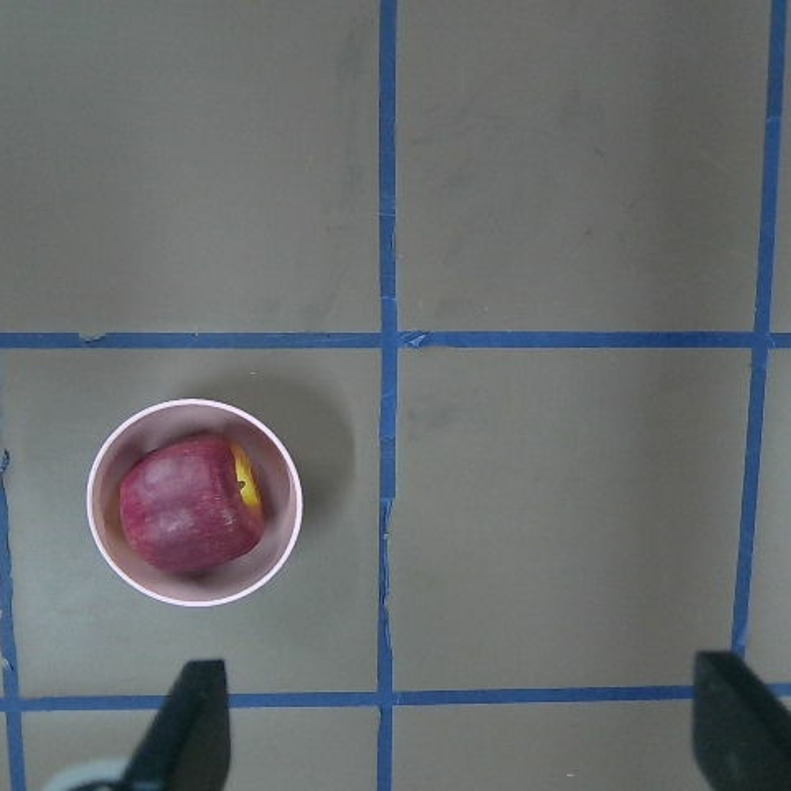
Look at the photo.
end effector centering move for the bowl at (162, 424)	left by 16 centimeters and up by 1 centimeter
fingertip-to-apple at (191, 510) lateral offset	left by 13 centimeters
